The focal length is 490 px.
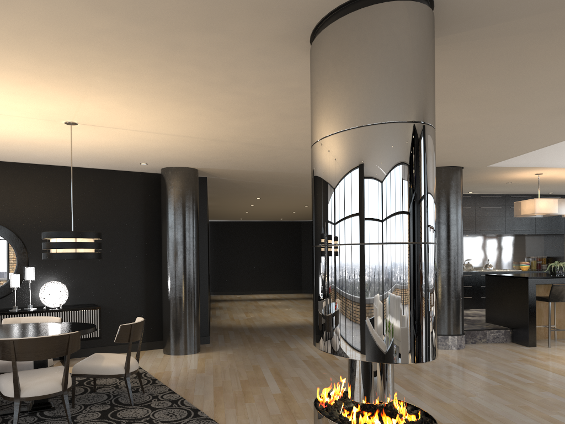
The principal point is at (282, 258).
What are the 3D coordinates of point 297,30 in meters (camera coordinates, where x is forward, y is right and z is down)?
(2.83, 0.08, -1.32)

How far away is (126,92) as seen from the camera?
12.7 ft

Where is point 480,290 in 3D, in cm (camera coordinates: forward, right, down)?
(1061, 431, 68)

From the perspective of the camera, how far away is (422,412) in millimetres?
2794

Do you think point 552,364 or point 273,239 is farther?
point 273,239

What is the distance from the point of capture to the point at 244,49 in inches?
121

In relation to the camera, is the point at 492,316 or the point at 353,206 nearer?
the point at 353,206

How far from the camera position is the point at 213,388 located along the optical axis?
5.26 metres

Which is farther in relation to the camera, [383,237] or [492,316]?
[492,316]

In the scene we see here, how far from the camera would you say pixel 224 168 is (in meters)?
7.21

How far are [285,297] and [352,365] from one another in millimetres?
14048

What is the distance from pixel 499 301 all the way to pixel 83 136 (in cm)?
677

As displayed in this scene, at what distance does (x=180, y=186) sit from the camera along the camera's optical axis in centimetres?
706

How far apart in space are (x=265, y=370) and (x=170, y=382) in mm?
1177

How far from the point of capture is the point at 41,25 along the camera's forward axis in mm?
2727

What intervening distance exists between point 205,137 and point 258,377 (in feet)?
9.23

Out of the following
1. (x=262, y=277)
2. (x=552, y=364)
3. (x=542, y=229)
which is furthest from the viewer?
(x=262, y=277)

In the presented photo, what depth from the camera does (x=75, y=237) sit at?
14.7 feet

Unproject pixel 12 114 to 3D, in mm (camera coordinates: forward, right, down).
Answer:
(4397, -2438, -1306)

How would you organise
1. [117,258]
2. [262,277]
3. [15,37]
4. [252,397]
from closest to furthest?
[15,37]
[252,397]
[117,258]
[262,277]

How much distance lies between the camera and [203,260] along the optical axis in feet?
26.1

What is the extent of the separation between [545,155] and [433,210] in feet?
20.0

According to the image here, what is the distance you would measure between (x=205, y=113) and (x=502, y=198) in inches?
328
